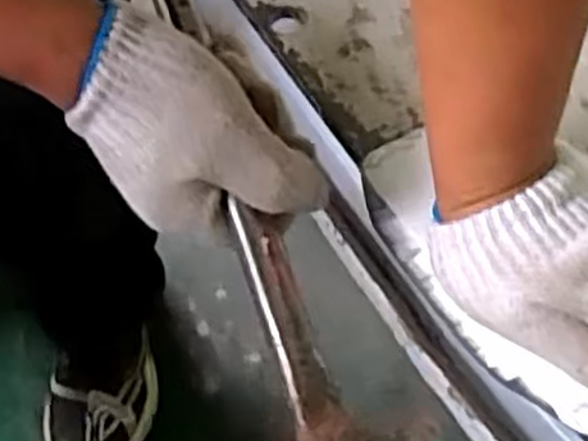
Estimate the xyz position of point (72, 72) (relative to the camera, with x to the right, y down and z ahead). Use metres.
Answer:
(-0.098, -0.066, 0.398)

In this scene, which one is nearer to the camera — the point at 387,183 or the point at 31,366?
the point at 387,183

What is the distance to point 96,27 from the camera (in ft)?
1.309

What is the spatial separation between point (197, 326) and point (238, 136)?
0.641 meters

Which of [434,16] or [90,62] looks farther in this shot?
[90,62]

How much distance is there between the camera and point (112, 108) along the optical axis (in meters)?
0.402

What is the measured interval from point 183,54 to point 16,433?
0.675 meters

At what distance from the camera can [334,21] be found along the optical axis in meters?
0.547

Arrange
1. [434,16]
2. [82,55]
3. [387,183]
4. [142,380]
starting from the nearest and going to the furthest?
1. [434,16]
2. [82,55]
3. [387,183]
4. [142,380]

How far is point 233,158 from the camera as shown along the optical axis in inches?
15.98

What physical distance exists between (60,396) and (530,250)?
0.656 meters

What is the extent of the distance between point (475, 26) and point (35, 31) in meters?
0.187

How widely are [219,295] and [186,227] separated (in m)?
0.620

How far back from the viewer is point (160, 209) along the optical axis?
43.0 centimetres

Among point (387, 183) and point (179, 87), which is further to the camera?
point (387, 183)

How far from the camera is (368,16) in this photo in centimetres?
54.7

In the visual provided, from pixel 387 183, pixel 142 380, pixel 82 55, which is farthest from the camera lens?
pixel 142 380

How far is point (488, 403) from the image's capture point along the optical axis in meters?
0.521

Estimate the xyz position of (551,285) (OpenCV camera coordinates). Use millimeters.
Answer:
(109, 27, 381)

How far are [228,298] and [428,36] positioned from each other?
71.9cm

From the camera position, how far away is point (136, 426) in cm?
91.5

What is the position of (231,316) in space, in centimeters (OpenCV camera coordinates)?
(-7.3, 11.0, 104.3)

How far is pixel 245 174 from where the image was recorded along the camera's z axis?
16.09 inches
